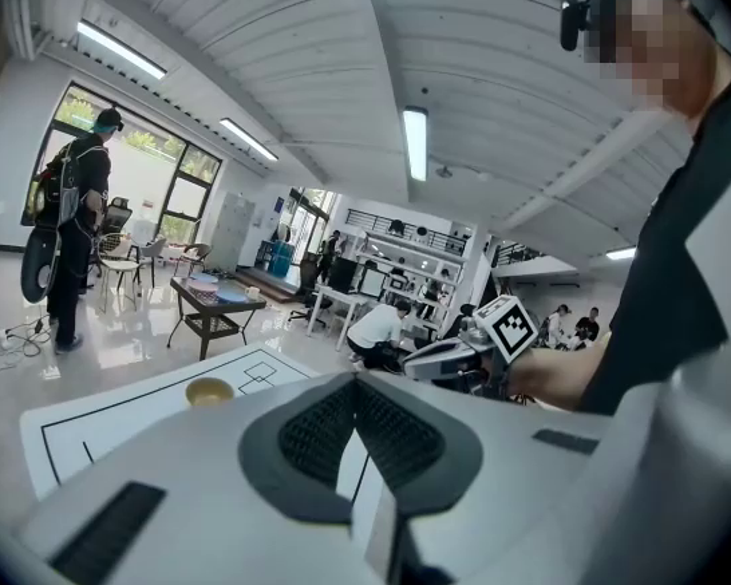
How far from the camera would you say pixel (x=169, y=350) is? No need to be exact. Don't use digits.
Four feet.
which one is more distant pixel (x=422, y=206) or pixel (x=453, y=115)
Pixel (x=422, y=206).
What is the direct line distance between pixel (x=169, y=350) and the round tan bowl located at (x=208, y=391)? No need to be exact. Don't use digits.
Five feet.
